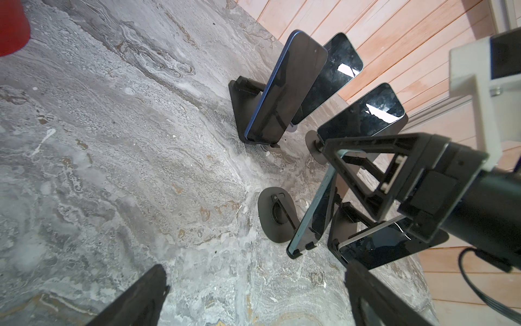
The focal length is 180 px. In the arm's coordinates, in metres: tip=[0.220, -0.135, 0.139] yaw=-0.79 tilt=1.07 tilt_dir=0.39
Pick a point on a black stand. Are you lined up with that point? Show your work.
Black stand: pixel (277, 212)
Where the gripper would land, going straight down: (181, 273)
Error right in the image ≈ 0.135 m
Error up in the image ≈ 0.078 m
Image right, in the arm's axes = (cos(yaw), sin(yaw)) = (cos(-0.79), sin(-0.79)) = (0.704, -0.710)
Image up, in the arm's axes = (-sin(yaw), cos(yaw)) = (0.710, 0.704)
Move = error right · image right + error up · image up = 0.135 · (0.704, -0.710) + 0.078 · (0.710, 0.704) = (0.150, -0.041) m
Target = tip + move = (0.220, -0.135) + (0.150, -0.041) = (0.370, -0.176) m
Distance to move = √(0.150² + (-0.041)²) = 0.156 m
Lined up (within 0.02 m)? 0.156 ≥ 0.02, so no
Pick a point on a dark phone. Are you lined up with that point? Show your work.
Dark phone: pixel (344, 65)
Where the gripper would land, going straight down: (181, 273)
Error right in the image ≈ 0.178 m
Error up in the image ≈ 0.286 m
Image right, in the arm's axes = (cos(yaw), sin(yaw)) = (cos(-0.79), sin(-0.79)) = (0.704, -0.710)
Image up, in the arm's axes = (-sin(yaw), cos(yaw)) = (0.710, 0.704)
Move = error right · image right + error up · image up = 0.178 · (0.704, -0.710) + 0.286 · (0.710, 0.704) = (0.328, 0.075) m
Target = tip + move = (0.220, -0.135) + (0.328, 0.075) = (0.548, -0.060) m
Distance to move = √(0.328² + 0.075²) = 0.336 m
Lined up (within 0.02 m)? 0.336 ≥ 0.02, so no
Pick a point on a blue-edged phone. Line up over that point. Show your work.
Blue-edged phone: pixel (302, 58)
Where the gripper would land, going straight down: (181, 273)
Error right in the image ≈ 0.073 m
Error up in the image ≈ 0.223 m
Image right, in the arm's axes = (cos(yaw), sin(yaw)) = (cos(-0.79), sin(-0.79)) = (0.704, -0.710)
Image up, in the arm's axes = (-sin(yaw), cos(yaw)) = (0.710, 0.704)
Move = error right · image right + error up · image up = 0.073 · (0.704, -0.710) + 0.223 · (0.710, 0.704) = (0.210, 0.105) m
Target = tip + move = (0.220, -0.135) + (0.210, 0.105) = (0.430, -0.030) m
Distance to move = √(0.210² + 0.105²) = 0.235 m
Lined up already (within 0.02 m)? 0.235 ≥ 0.02, so no
